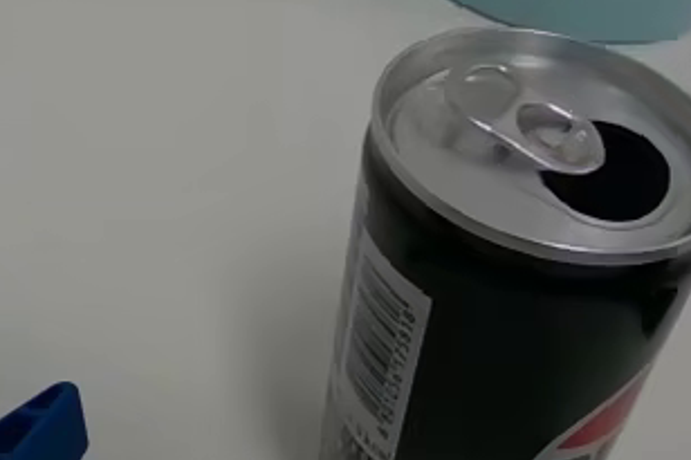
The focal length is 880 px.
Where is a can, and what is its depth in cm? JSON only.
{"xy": [530, 330], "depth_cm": 11.5}
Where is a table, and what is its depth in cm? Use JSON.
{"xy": [88, 104], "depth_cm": 28.5}
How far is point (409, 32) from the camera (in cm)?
35.2
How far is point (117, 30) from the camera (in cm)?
32.2
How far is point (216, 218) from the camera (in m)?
0.252
